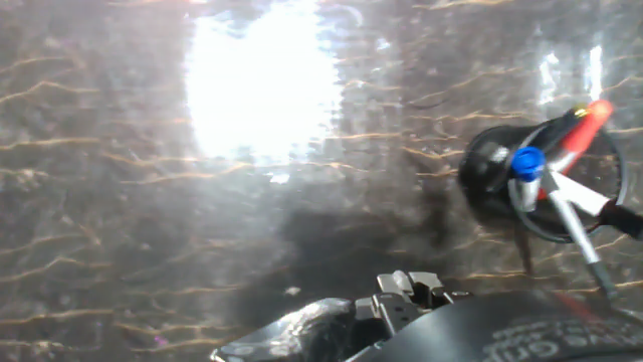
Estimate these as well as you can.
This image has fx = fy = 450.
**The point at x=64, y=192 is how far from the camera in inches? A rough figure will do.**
The picture puts the point at x=64, y=192 at a depth of 15in.

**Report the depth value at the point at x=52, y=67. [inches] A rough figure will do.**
The point at x=52, y=67 sits 15in from the camera.

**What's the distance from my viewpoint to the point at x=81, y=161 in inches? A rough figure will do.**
The camera sees the point at x=81, y=161 at a depth of 15in.

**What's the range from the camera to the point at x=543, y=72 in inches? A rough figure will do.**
The point at x=543, y=72 sits 16in from the camera.

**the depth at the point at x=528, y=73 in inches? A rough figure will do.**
The camera is separated from the point at x=528, y=73 by 16in.

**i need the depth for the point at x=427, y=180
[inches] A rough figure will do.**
From the viewpoint of this photo, the point at x=427, y=180 is 16in away.

